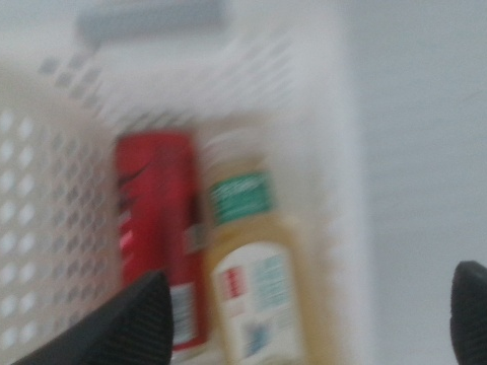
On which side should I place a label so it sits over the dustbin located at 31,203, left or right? left
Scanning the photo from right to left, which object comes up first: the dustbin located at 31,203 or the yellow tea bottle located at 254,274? the yellow tea bottle
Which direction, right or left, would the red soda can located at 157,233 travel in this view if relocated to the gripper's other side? right
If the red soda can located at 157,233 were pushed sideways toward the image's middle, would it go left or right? right
